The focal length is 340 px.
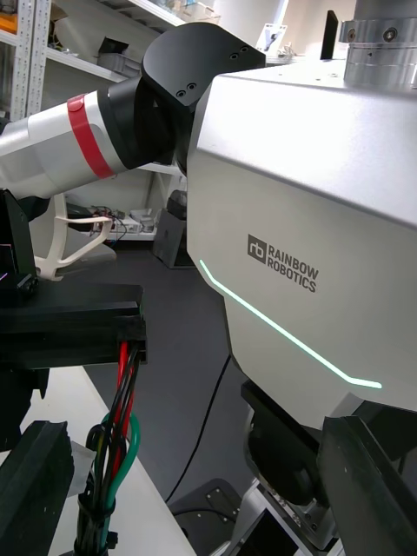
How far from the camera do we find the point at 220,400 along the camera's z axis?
1.958 meters

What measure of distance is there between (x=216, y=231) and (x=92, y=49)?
10.341ft

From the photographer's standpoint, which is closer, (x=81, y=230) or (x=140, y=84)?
(x=140, y=84)

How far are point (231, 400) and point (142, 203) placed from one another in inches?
102.96

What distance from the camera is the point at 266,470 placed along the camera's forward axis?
0.462 metres

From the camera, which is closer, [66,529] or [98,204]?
[66,529]

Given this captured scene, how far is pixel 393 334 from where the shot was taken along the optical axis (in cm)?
17.1

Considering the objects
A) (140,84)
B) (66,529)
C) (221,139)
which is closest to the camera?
(221,139)

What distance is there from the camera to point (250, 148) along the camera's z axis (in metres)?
0.212

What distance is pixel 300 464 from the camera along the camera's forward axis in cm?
39.1

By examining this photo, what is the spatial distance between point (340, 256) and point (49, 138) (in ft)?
1.080

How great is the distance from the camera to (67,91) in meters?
2.672

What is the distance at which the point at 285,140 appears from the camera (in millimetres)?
199

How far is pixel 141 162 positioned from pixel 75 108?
0.086 metres

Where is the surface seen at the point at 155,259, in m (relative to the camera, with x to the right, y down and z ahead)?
(-0.549, -0.188, 3.723)

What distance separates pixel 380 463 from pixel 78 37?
3319 mm

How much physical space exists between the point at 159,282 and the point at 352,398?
3.007 m

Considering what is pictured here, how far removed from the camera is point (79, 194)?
11.151ft

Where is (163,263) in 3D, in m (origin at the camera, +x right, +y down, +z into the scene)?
(-0.448, -0.139, 3.669)

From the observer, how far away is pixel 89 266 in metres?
1.857

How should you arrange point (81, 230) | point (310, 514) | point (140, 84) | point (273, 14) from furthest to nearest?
point (273, 14) > point (81, 230) > point (310, 514) > point (140, 84)

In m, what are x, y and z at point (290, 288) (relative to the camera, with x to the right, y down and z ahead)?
(0.054, 0.008, 0.218)

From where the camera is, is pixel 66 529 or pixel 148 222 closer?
pixel 66 529
